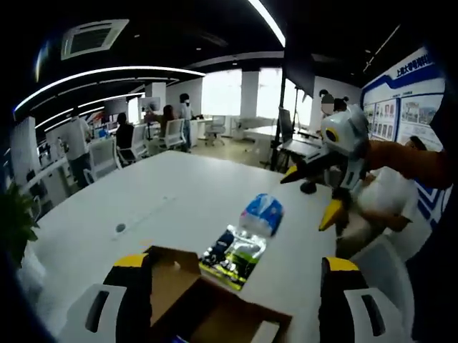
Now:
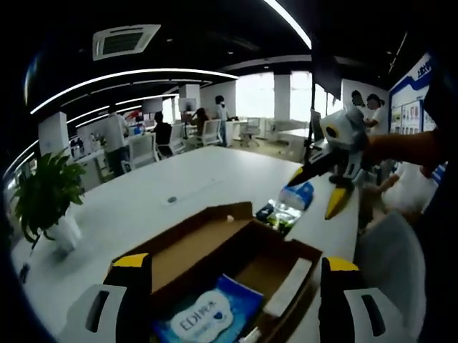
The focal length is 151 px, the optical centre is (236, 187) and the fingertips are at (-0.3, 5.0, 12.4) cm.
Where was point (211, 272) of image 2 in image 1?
[164, 336]
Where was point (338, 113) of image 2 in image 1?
[339, 117]
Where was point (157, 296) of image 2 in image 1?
out of view
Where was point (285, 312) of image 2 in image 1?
out of view
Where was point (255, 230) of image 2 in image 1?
[205, 287]
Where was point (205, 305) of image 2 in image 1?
out of view
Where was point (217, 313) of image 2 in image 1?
out of view
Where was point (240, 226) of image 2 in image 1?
[186, 285]
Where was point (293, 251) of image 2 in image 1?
[256, 313]
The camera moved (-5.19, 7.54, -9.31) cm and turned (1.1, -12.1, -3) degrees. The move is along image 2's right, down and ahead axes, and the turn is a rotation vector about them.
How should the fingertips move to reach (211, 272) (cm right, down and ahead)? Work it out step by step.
Match in image 1: (164, 336)
Lens distortion: too large to triangulate
Estimated depth ~ 23.8 cm
Right of the camera ~ -4.6 cm
Down from the camera ~ 15.3 cm
From the fingertips = (right, down, depth) - fingertips = (-4.6, 15.3, 23.8) - (-0.3, 5.0, 12.4) = (-4.3, 10.3, 11.4) cm
Between the fingers? no
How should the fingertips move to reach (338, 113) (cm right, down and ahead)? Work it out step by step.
Match in image 1: (339, 117)
Lens distortion: too large to triangulate
Estimated depth ~ 19.1 cm
Right of the camera ~ 17.3 cm
Down from the camera ~ -12.7 cm
From the fingertips = (right, down, depth) - fingertips = (17.3, -12.7, 19.1) - (-0.3, 5.0, 12.4) = (17.6, -17.7, 6.7) cm
Between the fingers? no
